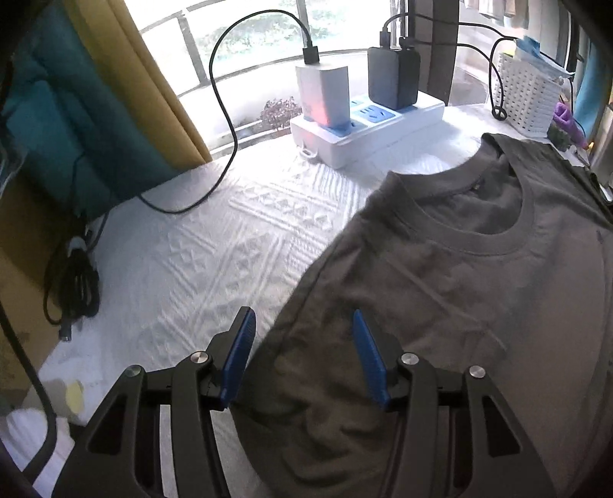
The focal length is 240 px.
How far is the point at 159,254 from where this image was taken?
0.165m

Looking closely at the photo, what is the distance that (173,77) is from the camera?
107.1cm

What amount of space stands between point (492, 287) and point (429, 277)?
47 millimetres

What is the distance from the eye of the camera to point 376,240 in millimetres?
143

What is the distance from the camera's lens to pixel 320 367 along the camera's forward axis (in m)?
0.107

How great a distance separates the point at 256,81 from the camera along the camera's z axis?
1.214 m

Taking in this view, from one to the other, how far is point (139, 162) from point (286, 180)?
0.154m

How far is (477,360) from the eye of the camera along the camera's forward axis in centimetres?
9.5

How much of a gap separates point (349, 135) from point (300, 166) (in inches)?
2.02

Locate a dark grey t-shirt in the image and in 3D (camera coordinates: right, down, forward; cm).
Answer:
(441, 287), at (8.4, 2.1, 12.5)

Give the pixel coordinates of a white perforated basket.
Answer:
(527, 100)

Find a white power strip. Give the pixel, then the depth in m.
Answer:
(368, 130), 0.180 m

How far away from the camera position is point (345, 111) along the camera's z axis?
17.8cm

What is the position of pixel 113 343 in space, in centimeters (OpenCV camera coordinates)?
(-14.4, 6.9, 12.6)

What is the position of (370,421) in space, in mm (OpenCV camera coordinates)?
(32, 80, 87)

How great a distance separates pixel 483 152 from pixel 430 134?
6.4cm

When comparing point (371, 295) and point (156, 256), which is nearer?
point (371, 295)

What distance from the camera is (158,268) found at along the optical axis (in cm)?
15.8

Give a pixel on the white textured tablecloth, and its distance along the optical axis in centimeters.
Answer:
(192, 261), 15.8 centimeters

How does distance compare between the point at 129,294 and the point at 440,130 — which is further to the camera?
the point at 440,130
